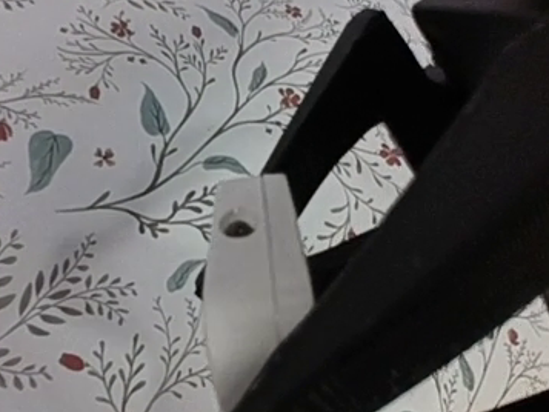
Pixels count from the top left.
1. please estimate depth for the point at (200, 351)
Around 20.5 centimeters
2. What's nearer the camera in this picture, the point at (308, 323) or the point at (6, 22)?
The point at (308, 323)
3. From where this photo was taken, how far away is the point at (88, 20)?
Around 26.2 centimeters
4. Q: distance between the point at (134, 145) and the point at (48, 25)?
Around 8.5 centimeters
5. Give the depth of the point at (106, 114) relative to the camera.
Around 23.9 centimeters
6. What's the camera's distance to the point at (134, 145)?
Around 23.9 centimeters
